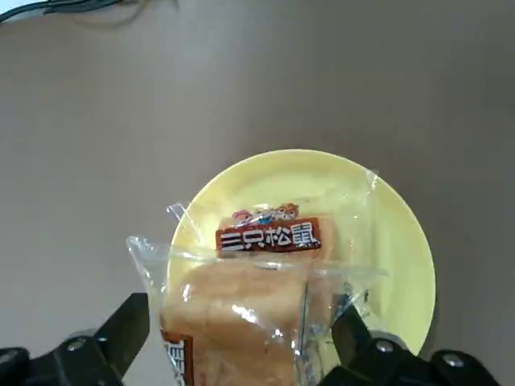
[request] Report the horizontal and vertical correction that brings the gripper in line with the yellow plate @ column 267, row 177.
[reply] Move 1.3 centimeters to the right and 5.5 centimeters up to align with the yellow plate.
[request] How far does the TCP still need to travel forward to reach the level of the yellow plate?
[reply] It's 8.4 centimeters.
